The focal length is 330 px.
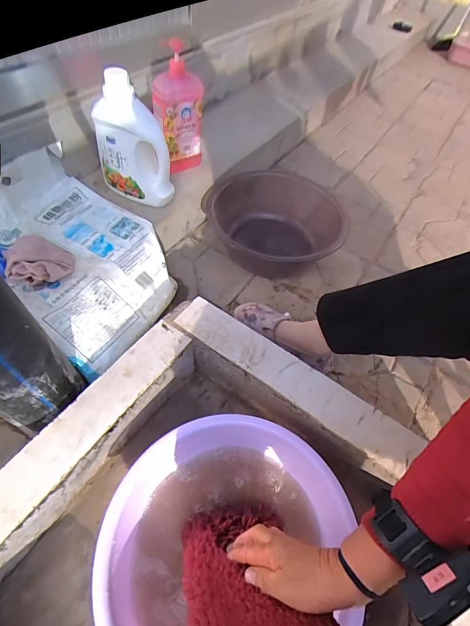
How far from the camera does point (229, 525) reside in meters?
0.49

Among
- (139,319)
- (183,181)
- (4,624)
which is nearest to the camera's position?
(4,624)

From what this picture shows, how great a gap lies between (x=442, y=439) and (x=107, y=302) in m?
0.59

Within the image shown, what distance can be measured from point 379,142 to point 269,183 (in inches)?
31.14

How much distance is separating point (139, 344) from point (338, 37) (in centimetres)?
169.2

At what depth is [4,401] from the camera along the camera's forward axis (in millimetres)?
463

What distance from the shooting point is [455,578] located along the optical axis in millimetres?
272

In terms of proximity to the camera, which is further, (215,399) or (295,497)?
(215,399)

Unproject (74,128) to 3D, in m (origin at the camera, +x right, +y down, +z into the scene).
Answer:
(-0.371, -0.427, 0.763)

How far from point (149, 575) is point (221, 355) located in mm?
332

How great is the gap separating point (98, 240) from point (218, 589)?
25.53 inches

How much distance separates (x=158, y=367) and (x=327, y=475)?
318 mm

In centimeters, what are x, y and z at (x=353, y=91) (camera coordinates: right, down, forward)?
(56.7, -105.6, 157.5)

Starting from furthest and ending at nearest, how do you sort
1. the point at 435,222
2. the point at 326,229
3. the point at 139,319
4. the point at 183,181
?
the point at 435,222 → the point at 326,229 → the point at 183,181 → the point at 139,319

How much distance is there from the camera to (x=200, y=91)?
79.0cm

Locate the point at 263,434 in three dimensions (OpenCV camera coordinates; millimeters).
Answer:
(47, 198, 538)

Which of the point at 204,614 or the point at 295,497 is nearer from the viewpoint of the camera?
the point at 204,614

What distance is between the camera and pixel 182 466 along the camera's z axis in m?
0.55

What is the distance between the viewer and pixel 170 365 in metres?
0.57

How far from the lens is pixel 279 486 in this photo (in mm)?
549

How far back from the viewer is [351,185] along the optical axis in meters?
1.20

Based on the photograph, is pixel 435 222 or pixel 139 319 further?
pixel 435 222

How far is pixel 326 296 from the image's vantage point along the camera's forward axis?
60.7cm
